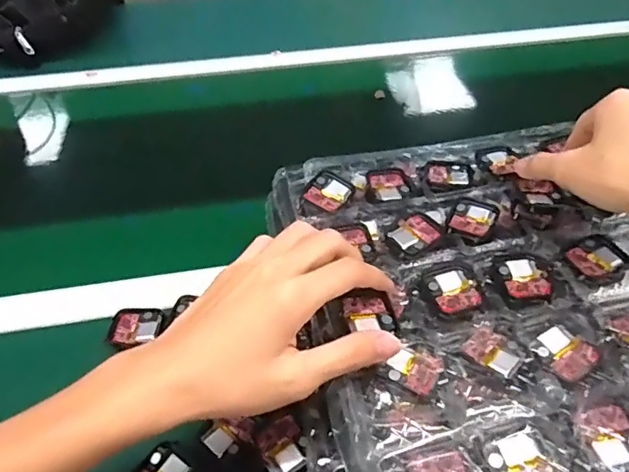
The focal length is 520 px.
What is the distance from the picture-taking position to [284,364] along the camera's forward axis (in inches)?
11.94

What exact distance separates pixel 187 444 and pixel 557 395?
0.832ft

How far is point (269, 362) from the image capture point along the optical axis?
11.86 inches

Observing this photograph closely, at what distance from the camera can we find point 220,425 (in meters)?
0.396

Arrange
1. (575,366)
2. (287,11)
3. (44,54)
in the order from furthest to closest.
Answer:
(287,11) > (44,54) > (575,366)

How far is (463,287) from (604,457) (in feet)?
0.435

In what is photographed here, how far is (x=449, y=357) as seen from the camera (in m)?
0.347

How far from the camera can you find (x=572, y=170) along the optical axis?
350 millimetres

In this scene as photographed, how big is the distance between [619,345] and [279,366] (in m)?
0.230

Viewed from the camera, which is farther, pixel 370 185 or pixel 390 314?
pixel 370 185

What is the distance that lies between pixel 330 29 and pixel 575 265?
2.597 ft

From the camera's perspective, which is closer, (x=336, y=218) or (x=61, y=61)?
(x=336, y=218)

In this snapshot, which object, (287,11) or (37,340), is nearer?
(37,340)

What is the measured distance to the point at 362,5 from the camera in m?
1.019

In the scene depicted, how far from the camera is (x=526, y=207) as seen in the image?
427mm

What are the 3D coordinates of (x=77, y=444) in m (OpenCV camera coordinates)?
(-0.121, 0.106, 0.276)

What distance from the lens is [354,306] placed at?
36.2cm

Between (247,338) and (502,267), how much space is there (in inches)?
7.98

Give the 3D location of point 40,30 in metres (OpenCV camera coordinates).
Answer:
(-0.417, -0.315, 0.808)

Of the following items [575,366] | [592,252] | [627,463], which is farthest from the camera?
[592,252]

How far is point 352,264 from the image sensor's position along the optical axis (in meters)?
0.333

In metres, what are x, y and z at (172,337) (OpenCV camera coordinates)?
(-0.083, 0.060, 0.316)

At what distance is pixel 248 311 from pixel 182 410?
64 mm
